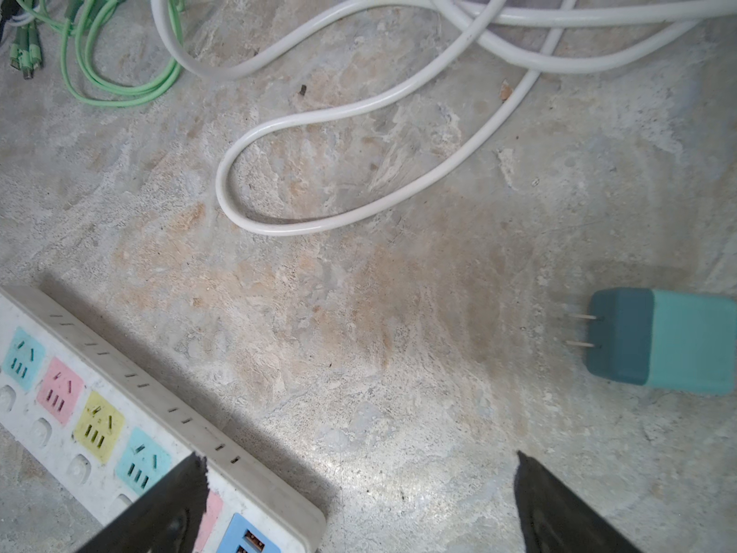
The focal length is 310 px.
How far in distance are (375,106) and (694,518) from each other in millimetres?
262

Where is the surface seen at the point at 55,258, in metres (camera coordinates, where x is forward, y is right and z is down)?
(0.256, -0.267, -0.015)

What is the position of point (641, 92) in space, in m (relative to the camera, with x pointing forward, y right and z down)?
(0.180, 0.146, -0.092)

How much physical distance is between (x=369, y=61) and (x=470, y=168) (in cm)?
9.8

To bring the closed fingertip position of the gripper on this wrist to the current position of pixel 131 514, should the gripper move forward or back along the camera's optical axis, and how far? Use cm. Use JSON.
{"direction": "back", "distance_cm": 2.4}

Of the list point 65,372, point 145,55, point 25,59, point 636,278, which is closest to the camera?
point 636,278

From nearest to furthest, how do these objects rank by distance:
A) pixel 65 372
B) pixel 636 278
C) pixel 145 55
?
pixel 636 278, pixel 65 372, pixel 145 55

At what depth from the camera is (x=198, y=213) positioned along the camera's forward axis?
9.09 inches

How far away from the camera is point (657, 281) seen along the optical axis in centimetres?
16.7

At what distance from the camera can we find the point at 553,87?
19.0cm

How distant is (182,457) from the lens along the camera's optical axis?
17.6 centimetres

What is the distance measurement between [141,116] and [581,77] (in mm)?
311

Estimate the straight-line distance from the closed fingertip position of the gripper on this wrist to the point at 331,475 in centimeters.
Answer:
11.6

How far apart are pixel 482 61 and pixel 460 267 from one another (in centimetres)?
11.8

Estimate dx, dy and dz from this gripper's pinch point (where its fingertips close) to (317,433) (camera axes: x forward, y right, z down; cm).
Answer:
(10.2, -2.8, 3.8)

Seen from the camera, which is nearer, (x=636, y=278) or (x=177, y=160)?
(x=636, y=278)

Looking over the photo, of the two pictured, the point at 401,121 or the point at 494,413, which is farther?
the point at 401,121

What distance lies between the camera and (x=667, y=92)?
0.178m

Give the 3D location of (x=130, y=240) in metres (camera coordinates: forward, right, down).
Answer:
(0.242, -0.189, -0.027)

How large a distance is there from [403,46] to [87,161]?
268 mm

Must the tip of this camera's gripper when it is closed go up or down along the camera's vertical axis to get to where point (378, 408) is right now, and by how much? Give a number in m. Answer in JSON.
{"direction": "down", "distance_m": 0.019}

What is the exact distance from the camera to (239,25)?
243mm

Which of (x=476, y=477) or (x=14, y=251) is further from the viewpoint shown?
(x=14, y=251)

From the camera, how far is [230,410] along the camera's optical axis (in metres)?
0.206

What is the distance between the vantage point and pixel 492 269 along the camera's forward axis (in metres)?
0.184

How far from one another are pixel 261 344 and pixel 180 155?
15.3cm

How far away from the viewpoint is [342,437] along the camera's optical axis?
18.9 centimetres
